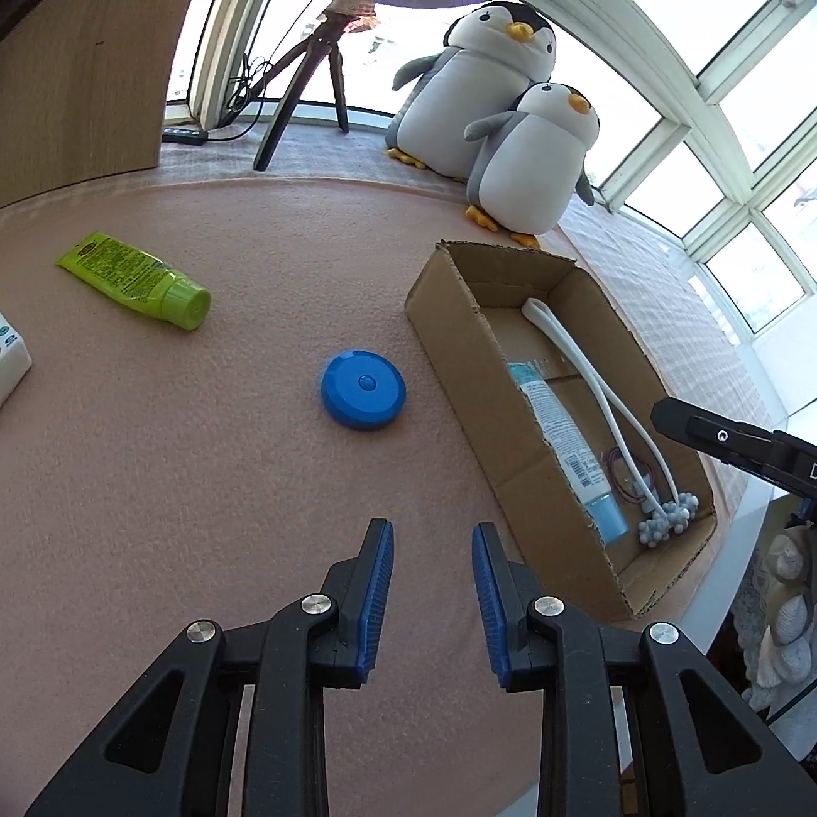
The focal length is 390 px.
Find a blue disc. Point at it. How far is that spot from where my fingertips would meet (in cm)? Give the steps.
Where the fingertips would meet: pixel (431, 529), depth: about 13.1 cm
Blue disc: pixel (362, 387), depth: about 21.5 cm
Forward = object depth - fingertip depth = 21.5 - 13.1 = 8.4 cm
Right of the fingertips: about -3.9 cm
Down from the fingertips: about -5.8 cm
Straight-line distance = sqrt(forward^2 + right^2 + down^2) = sqrt(8.4^2 + (-3.9)^2 + (-5.8)^2) = 10.9 cm
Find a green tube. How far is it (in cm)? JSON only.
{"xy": [121, 271], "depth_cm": 17.6}
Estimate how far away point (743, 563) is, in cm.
36.4
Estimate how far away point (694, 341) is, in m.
0.604
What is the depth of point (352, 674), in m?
0.064
